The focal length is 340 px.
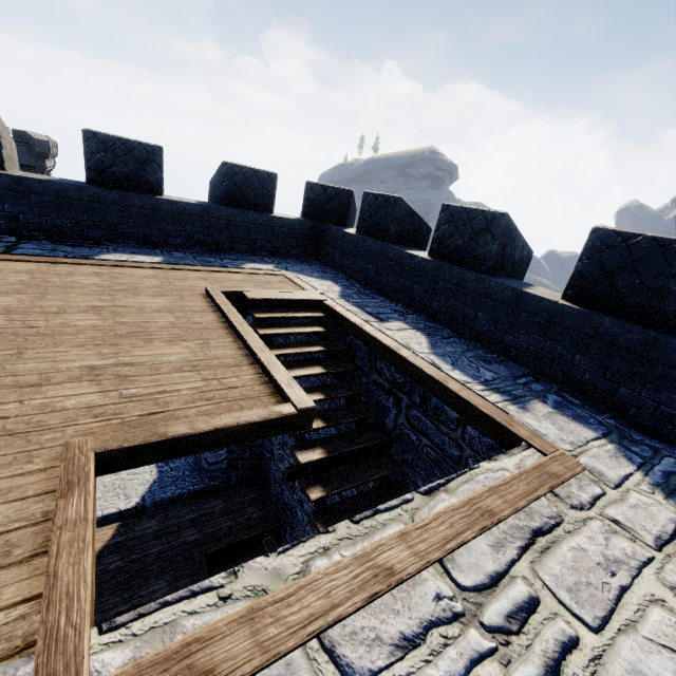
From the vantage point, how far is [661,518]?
8.21 feet

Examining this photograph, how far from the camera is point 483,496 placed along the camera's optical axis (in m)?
2.30

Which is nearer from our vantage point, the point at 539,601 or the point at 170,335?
the point at 539,601

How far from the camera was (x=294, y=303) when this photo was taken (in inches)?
232

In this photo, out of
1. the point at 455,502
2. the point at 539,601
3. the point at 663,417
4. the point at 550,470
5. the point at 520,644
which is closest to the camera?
the point at 520,644

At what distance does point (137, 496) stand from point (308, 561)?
879 cm

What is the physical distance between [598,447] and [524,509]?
1541 mm

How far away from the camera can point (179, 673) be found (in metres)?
1.21

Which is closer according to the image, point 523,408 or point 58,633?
point 58,633

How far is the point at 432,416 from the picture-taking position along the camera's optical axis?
14.4ft

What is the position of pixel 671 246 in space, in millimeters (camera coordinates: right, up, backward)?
(3651, 1001, -3703)

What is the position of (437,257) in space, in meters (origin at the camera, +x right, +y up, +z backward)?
(1.87, 1.52, -6.34)

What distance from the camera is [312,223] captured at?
9141 millimetres

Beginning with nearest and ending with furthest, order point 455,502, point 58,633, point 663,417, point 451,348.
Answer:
point 58,633
point 455,502
point 663,417
point 451,348

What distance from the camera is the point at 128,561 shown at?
705 centimetres

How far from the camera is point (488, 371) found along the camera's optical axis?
14.7 feet

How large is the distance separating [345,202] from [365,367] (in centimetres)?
559

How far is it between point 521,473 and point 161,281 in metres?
5.36

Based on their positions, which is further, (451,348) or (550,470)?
(451,348)

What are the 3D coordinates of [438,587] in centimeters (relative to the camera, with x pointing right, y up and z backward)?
(51, -126, -171)

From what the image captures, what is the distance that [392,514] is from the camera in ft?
6.78

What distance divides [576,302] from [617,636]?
12.7 feet

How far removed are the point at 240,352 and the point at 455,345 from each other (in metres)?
3.23
